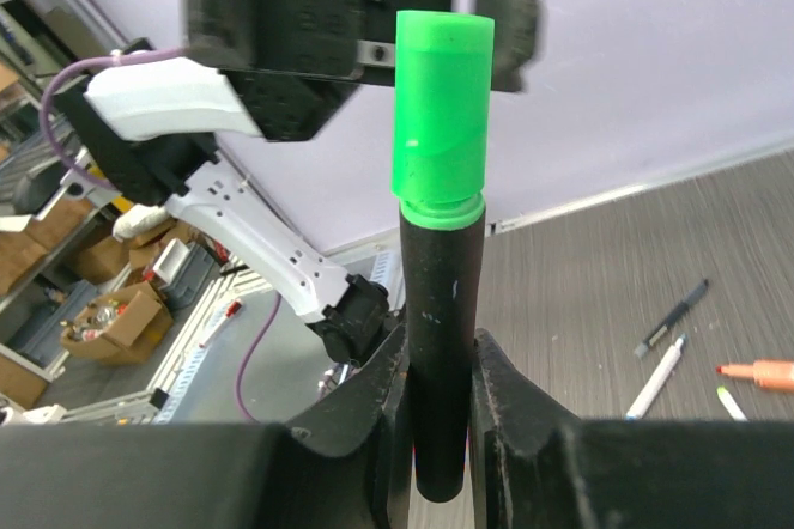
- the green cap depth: 0.08 m
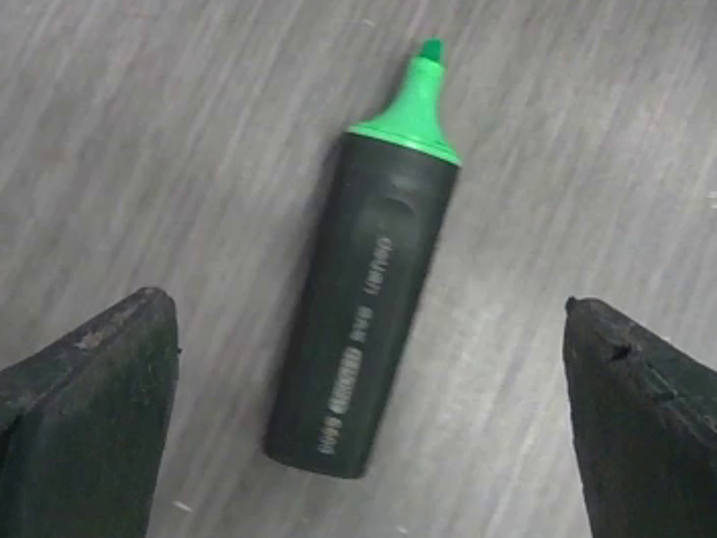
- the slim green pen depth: 0.19 m
